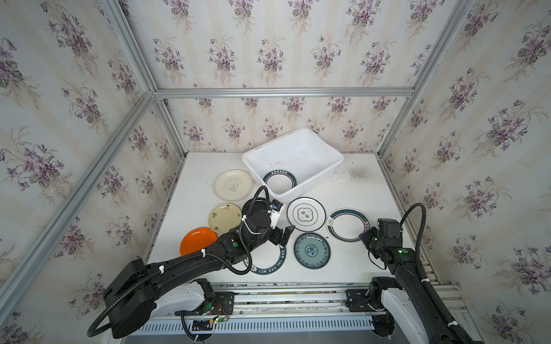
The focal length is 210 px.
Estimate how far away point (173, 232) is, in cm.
91.2
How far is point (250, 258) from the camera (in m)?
0.57
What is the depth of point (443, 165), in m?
0.86
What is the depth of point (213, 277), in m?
0.83
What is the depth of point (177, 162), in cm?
122.6
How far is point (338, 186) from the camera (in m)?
1.12
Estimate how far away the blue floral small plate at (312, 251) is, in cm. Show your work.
Edge pixels: (299, 238), (325, 264)
True size ≈ 14.2 cm
Apparent size = √((325 - 299)² + (264 - 238)²) = 37 px
Distance from the camera = focal length × true size / apparent size = 210 × 14.2 / 37 = 80.6 cm
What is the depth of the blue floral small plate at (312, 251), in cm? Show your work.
Edge pixels: (299, 264), (325, 238)
True size ≈ 15.3 cm
Apparent size = √((325 - 299)² + (264 - 238)²) = 37 px
Distance from the camera = focal length × true size / apparent size = 210 × 15.3 / 37 = 86.8 cm
